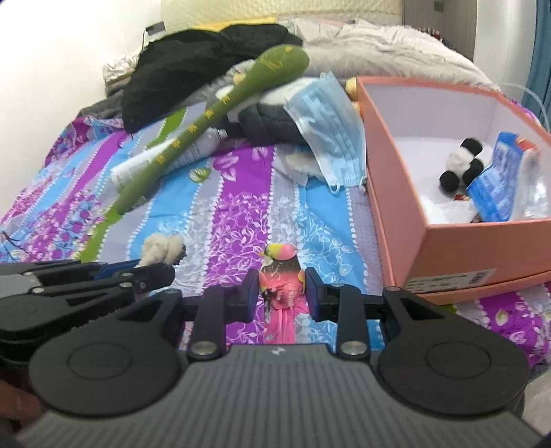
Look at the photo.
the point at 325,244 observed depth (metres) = 0.264
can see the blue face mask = True.
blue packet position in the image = 496,186
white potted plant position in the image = Not in view.
